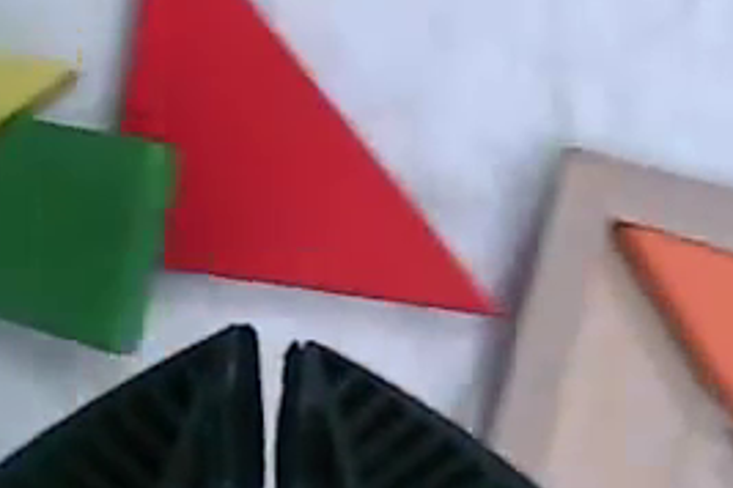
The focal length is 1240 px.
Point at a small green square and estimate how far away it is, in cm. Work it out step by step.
Position in the image: (67, 259)
Edges: (52, 332), (90, 132)
Size in pixels = √((90 − 52)² + (332 − 132)²) = 204 px
Physical size ≈ 3.6 cm
Distance from the camera = focal length × physical size ÷ size in pixels = 1240 × 3.6 ÷ 204 = 21.9 cm
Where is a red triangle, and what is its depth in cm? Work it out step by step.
Position in the image: (286, 204)
Edges: (169, 229), (327, 102)
Size in pixels = √((327 − 169)² + (229 − 102)²) = 203 px
Physical size ≈ 3.7 cm
Distance from the camera = focal length × physical size ÷ size in pixels = 1240 × 3.7 ÷ 203 = 22.6 cm
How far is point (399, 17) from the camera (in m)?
0.229
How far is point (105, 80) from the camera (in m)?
0.238
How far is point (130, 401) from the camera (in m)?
0.116
